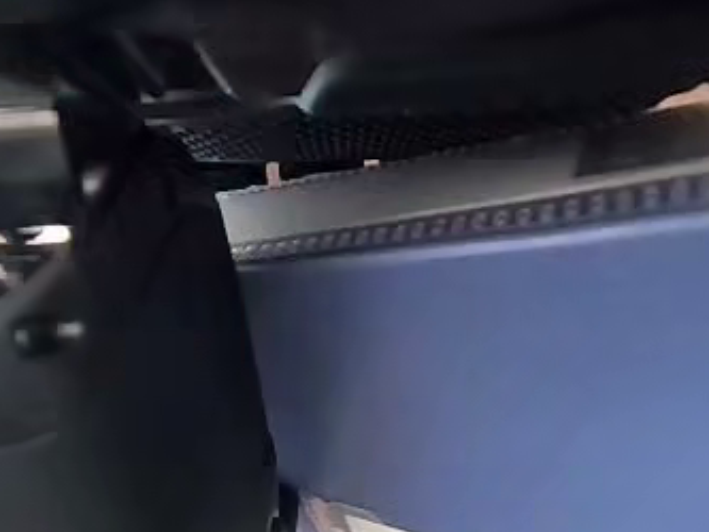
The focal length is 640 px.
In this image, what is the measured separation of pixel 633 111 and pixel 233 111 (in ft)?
0.14

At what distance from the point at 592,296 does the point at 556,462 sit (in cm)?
2.5

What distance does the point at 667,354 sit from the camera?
0.06 metres

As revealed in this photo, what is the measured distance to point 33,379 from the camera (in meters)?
0.05

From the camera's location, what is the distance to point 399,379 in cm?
7.7

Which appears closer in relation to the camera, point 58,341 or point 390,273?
point 58,341

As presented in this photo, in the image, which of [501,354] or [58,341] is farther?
[501,354]

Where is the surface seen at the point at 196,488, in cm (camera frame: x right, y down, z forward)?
(-1.6, 2.3, 6.4)

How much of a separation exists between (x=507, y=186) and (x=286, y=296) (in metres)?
0.03

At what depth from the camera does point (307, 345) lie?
0.266ft

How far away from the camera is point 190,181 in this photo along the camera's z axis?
66mm

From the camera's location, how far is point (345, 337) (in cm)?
7.8

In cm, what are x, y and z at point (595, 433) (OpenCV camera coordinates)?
(2.7, 1.9, 7.1)

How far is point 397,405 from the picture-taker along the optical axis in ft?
0.26

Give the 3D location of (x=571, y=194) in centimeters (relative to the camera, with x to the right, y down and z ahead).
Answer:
(2.2, -0.7, 6.5)

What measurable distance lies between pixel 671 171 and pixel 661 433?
0.03 meters

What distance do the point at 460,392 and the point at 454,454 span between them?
0.037ft

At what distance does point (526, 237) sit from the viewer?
64 mm

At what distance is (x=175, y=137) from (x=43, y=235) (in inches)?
0.88

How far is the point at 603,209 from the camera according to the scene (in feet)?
0.20
